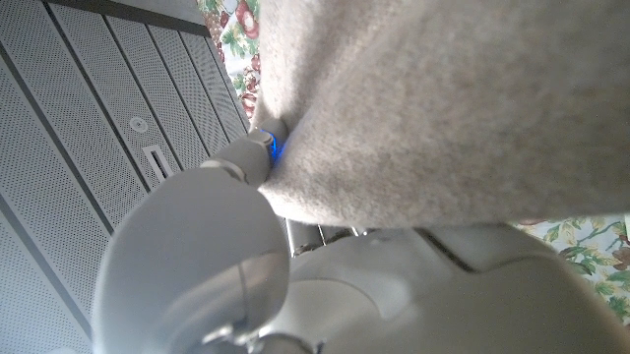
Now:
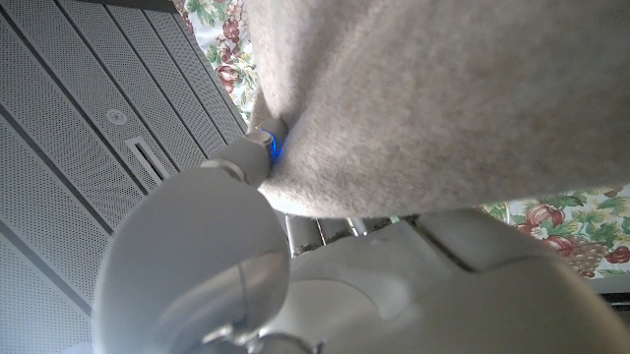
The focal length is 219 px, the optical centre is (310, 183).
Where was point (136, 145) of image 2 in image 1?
[152, 152]
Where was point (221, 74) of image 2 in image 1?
[244, 100]
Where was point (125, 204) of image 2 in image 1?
[132, 206]
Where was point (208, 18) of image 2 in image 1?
[239, 50]
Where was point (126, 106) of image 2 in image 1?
[149, 115]
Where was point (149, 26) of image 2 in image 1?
[182, 46]
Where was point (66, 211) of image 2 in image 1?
[75, 210]
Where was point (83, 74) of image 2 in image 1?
[116, 83]
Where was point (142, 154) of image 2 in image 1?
[156, 162]
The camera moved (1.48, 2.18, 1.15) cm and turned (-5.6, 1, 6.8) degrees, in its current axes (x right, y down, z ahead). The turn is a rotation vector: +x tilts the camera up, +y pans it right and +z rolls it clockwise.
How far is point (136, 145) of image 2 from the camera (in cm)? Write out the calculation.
Same point in image 1: (152, 152)
Lens distortion: small
With the camera's turn undone = (152, 152) rotated by (5.6, -1, -6.8) degrees = (140, 149)
Parallax in x = 140 - 136 = 4 px, too small to triangulate
Depth ≈ 110.6 cm
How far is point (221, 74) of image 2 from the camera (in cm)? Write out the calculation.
Same point in image 1: (244, 100)
Lens distortion: small, but non-square pixels can throw off triangulation
Depth ≈ 71.7 cm
